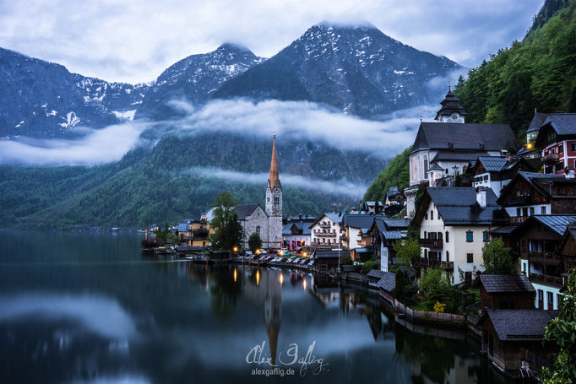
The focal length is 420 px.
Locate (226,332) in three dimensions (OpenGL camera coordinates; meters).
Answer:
(-5.48, -12.54, -37.72)

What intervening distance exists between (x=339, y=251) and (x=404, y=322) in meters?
38.4

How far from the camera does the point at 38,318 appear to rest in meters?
42.8

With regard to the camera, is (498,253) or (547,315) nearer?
(547,315)

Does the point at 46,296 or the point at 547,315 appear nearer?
the point at 547,315

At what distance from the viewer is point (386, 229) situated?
64688 millimetres

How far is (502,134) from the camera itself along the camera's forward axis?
233 ft

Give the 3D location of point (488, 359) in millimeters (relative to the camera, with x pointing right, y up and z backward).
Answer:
(13028, -10916, -27391)

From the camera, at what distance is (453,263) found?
4062 cm

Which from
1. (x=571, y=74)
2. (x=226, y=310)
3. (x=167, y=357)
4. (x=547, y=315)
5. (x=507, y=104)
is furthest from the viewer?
(x=507, y=104)

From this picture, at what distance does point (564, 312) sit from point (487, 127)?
217ft

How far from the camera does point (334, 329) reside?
38.0 metres

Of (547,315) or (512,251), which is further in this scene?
(512,251)

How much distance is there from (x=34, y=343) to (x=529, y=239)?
132ft

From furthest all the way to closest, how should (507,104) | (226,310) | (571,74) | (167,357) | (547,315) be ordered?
(507,104), (571,74), (226,310), (167,357), (547,315)

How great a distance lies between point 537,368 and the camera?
23.5 m

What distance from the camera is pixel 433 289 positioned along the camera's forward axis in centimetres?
3738

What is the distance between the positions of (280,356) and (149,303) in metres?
26.1

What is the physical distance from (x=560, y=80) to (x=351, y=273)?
146ft

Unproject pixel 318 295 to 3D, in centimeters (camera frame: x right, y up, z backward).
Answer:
(403, -1357, -5509)

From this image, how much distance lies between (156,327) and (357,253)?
138ft

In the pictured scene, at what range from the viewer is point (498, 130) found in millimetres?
71812

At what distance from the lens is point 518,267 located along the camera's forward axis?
35.2m
